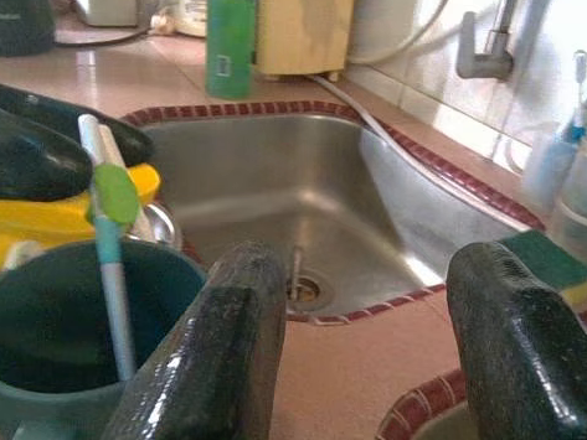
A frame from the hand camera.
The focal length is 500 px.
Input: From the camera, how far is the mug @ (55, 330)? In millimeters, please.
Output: 213
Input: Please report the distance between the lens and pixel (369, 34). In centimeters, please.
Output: 78
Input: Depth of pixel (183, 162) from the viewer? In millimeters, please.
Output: 657
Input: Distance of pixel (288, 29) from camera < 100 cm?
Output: Yep
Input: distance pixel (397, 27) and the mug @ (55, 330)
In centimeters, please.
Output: 66
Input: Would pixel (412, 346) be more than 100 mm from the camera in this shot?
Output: Yep
